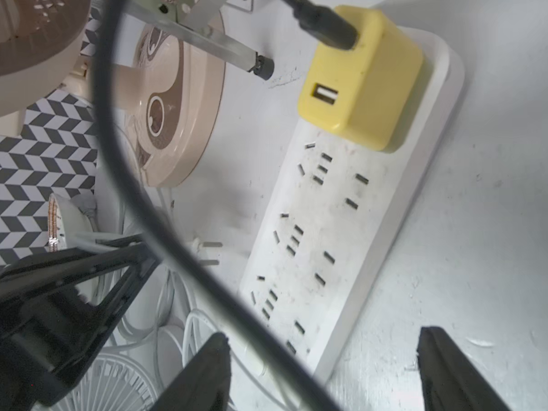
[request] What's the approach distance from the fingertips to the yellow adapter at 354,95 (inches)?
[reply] 1.4 inches more.
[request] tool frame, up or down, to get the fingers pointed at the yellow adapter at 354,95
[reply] You'd move up.
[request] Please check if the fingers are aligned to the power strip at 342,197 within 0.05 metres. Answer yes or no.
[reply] Yes
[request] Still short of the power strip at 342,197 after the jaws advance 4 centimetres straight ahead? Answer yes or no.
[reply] Yes
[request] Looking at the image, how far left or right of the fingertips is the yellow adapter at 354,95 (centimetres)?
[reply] Something like 1.6 centimetres to the right.
